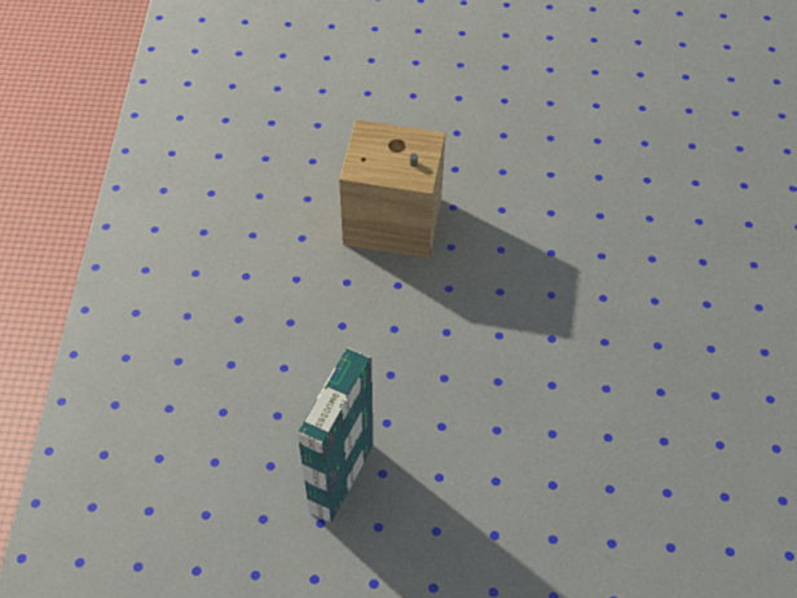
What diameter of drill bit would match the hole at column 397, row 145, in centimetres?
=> 1.3
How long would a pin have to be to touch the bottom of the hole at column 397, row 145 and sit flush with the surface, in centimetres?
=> 0.8
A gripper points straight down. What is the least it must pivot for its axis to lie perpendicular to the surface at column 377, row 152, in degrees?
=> 0
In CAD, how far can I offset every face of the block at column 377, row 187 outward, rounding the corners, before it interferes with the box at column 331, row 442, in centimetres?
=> 15.5
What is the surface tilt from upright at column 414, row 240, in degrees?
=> 0
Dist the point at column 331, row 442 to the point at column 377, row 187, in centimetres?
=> 21.2
